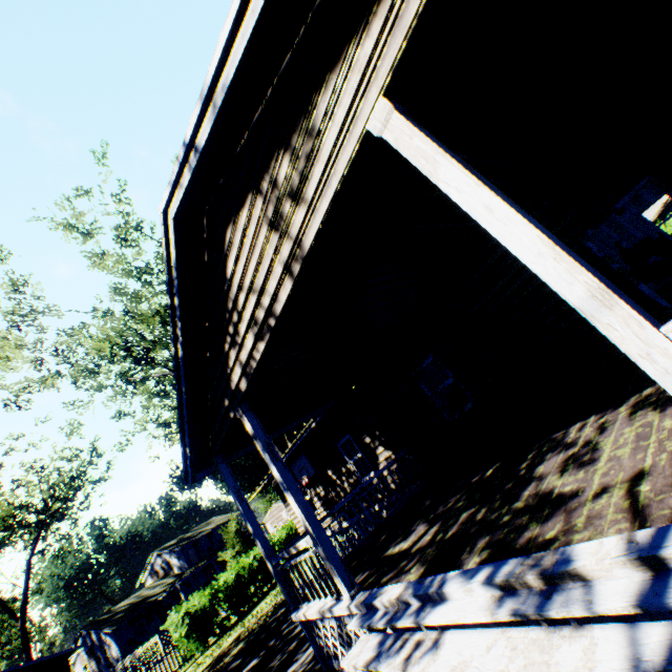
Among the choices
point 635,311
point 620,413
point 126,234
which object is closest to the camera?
point 635,311

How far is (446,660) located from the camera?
9.43 ft

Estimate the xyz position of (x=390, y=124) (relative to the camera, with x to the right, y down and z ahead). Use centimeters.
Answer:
(42, -163, 259)

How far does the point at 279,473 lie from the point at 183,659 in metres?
18.1

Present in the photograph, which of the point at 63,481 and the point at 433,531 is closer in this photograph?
the point at 433,531

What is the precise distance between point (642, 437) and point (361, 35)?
4.59 m

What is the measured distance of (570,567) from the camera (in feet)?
7.73

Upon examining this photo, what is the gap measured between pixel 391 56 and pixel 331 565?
6.07 metres

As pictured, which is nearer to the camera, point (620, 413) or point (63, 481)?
point (620, 413)

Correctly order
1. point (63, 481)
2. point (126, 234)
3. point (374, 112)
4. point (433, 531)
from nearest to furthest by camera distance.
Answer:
point (374, 112) < point (433, 531) < point (126, 234) < point (63, 481)

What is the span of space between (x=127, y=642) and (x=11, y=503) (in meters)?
19.9

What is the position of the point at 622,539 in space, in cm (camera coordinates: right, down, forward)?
(192, 137, 226)

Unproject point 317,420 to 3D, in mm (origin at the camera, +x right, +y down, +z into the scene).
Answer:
(-604, 2779, 11047)

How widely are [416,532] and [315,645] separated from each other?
297 cm

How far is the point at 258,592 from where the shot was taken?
2058 centimetres

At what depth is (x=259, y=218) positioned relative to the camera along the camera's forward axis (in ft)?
13.4

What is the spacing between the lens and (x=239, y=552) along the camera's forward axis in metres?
25.7

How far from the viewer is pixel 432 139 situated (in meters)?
2.48

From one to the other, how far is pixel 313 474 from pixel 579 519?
11.9m

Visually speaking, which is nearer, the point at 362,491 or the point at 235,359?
the point at 235,359

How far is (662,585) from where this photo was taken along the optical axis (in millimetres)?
1885

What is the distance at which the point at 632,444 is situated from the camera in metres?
3.50

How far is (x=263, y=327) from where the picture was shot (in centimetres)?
469
